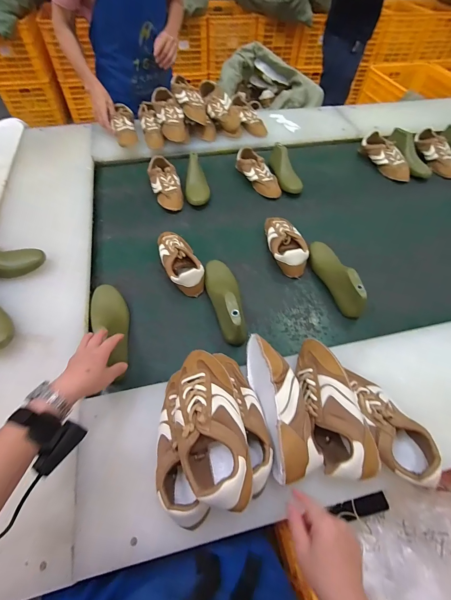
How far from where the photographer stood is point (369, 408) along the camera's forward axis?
1.533ft

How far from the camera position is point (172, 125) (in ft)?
3.356

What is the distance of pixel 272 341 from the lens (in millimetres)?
643

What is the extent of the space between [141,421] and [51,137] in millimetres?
1084

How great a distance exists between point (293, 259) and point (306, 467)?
1.496 ft

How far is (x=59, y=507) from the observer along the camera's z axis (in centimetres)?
43.0

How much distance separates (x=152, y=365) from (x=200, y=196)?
0.545m

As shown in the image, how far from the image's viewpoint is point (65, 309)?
634mm

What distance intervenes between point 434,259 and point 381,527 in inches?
26.14

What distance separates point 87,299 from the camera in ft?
2.179

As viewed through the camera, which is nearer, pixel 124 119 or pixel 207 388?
pixel 207 388

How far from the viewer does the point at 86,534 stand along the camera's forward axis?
16.34 inches

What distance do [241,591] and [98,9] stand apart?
1507mm

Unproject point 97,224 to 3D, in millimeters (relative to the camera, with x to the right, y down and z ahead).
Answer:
(-372, -220, 844)

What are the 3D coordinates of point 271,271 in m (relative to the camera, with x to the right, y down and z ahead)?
(0.121, -0.075, 0.764)

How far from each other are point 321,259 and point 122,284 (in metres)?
0.495

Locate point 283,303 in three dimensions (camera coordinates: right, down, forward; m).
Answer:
(0.141, 0.009, 0.705)

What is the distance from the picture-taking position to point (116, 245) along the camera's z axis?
81.0cm

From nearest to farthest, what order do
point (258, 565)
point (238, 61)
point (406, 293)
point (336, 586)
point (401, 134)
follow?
point (336, 586) < point (258, 565) < point (406, 293) < point (401, 134) < point (238, 61)

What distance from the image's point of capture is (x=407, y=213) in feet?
2.730

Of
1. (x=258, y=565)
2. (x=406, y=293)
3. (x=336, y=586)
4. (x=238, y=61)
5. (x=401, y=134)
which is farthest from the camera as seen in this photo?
(x=238, y=61)

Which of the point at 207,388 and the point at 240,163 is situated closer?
the point at 207,388
